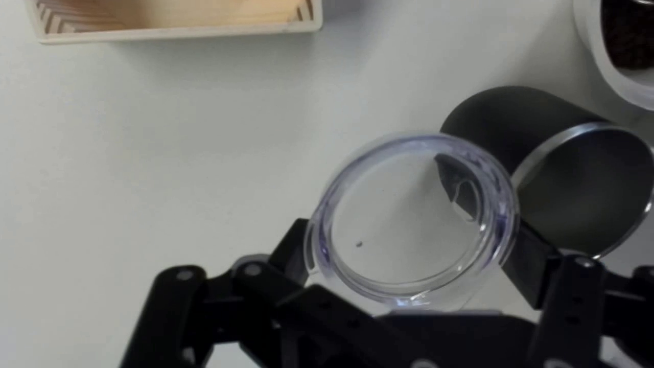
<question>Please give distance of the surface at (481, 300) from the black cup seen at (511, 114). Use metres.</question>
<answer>Approx. 0.210m</answer>
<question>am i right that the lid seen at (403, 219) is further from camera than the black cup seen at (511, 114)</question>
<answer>Yes</answer>
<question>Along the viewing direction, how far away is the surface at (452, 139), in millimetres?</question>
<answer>Approx. 143mm</answer>
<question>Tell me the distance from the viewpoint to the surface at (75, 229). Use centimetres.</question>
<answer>Approx. 28.0cm</answer>
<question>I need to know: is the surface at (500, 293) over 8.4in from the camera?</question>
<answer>Yes</answer>
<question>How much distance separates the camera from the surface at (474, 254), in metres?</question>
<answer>Approx. 0.163m</answer>
